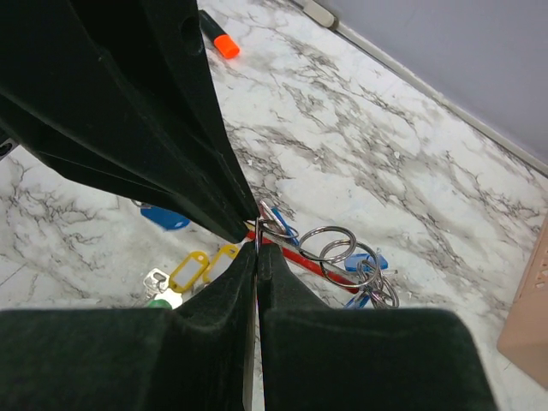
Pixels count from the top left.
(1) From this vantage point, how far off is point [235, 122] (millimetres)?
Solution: It's 442 mm away.
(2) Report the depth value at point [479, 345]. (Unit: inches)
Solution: Around 14.1 in.
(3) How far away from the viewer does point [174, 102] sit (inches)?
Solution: 4.0 in or so.
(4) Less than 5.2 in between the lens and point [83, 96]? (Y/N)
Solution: Y
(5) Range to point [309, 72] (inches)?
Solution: It's roughly 20.2 in from the lens.
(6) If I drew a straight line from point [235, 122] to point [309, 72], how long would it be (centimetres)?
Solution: My estimate is 15.9 cm.
